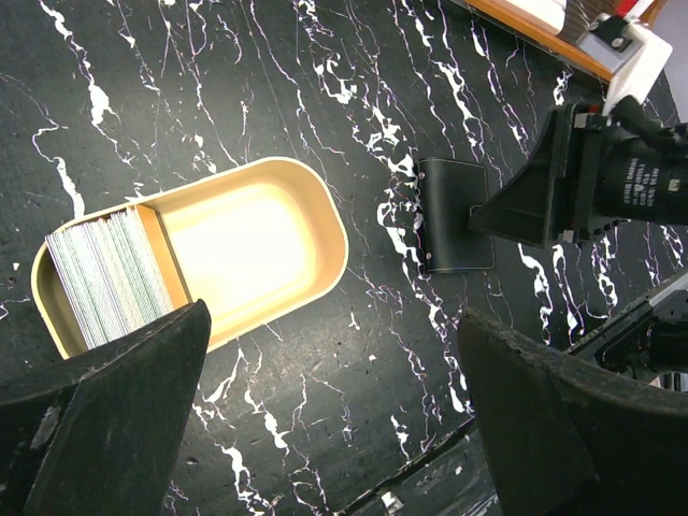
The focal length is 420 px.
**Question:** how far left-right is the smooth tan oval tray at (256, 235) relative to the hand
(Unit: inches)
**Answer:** The lateral offset of the smooth tan oval tray at (256, 235) from the gripper fingertips is 2.3 inches left.

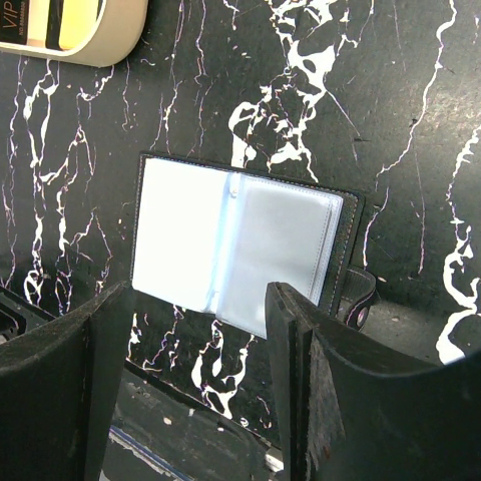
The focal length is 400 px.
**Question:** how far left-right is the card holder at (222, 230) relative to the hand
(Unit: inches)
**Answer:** The lateral offset of the card holder at (222, 230) from the gripper fingertips is 0.4 inches right.

